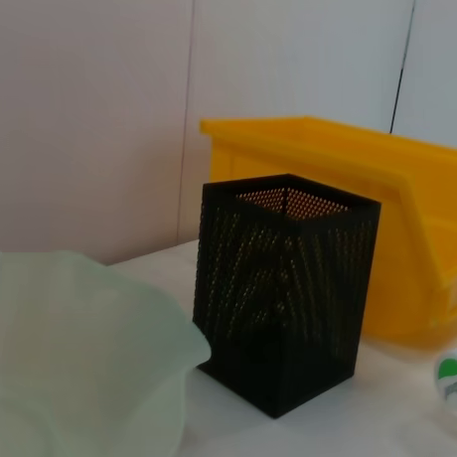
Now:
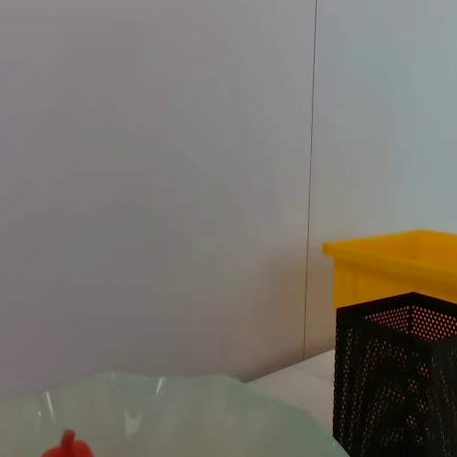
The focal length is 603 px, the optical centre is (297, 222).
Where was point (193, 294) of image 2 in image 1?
[45, 165]
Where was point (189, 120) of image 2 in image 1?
out of view
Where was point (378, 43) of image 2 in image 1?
out of view
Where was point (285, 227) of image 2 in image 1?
[159, 99]
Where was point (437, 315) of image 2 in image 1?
[312, 198]
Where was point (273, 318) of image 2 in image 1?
[143, 200]
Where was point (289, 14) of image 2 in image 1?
out of view
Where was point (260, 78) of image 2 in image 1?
out of view
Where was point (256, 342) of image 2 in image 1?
[122, 224]
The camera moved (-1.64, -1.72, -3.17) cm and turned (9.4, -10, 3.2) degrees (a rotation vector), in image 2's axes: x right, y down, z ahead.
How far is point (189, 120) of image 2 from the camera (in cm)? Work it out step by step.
Same point in image 1: out of view, so can't triangulate
Estimated depth: about 45.1 cm
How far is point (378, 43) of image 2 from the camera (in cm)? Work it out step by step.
Same point in image 1: out of view, so can't triangulate
Estimated depth: about 60.1 cm
